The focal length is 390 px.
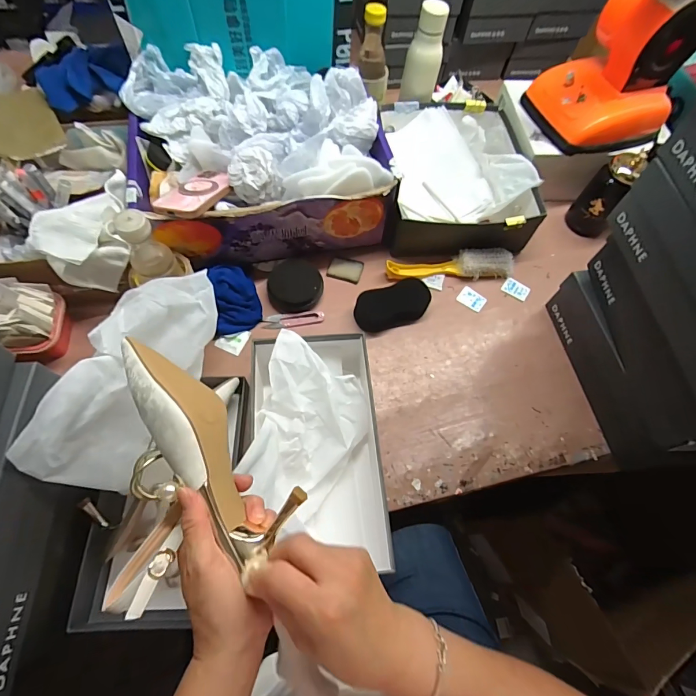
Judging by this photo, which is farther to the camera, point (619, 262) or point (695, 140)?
point (619, 262)

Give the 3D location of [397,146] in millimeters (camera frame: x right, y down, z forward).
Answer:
(104, -424, 811)

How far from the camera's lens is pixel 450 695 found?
0.935ft

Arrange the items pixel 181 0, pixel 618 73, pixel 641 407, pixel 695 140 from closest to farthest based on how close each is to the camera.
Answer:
pixel 695 140 → pixel 641 407 → pixel 181 0 → pixel 618 73

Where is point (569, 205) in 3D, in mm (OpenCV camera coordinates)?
(435, -279, 755)

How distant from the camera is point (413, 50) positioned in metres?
0.715

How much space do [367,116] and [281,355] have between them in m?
0.405

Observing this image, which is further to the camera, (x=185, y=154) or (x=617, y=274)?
(x=185, y=154)

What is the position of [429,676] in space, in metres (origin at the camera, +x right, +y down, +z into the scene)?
(0.056, 0.228, 0.267)

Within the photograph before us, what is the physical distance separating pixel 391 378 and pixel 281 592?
39.1 centimetres

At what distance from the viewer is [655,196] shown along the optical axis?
0.443 m

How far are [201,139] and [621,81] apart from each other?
700 millimetres

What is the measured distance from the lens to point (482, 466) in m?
0.557

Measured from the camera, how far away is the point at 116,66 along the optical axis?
65.7 centimetres

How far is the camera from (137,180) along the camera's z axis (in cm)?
57.4

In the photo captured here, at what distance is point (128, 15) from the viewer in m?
0.579

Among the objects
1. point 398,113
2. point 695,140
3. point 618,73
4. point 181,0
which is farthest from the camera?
point 398,113

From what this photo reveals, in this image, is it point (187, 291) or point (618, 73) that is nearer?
point (187, 291)

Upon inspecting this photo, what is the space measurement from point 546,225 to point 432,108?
0.327 meters

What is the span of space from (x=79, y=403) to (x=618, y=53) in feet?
3.076

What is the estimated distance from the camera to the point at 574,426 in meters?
0.584

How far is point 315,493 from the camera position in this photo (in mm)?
503

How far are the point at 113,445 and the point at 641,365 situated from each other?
0.675 metres
